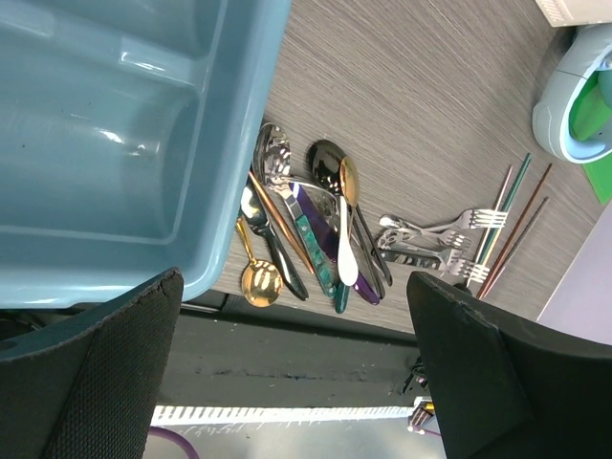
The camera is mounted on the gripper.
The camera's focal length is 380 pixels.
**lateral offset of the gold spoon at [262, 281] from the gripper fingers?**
38 mm left

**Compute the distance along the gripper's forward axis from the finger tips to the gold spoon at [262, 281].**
Around 110 mm

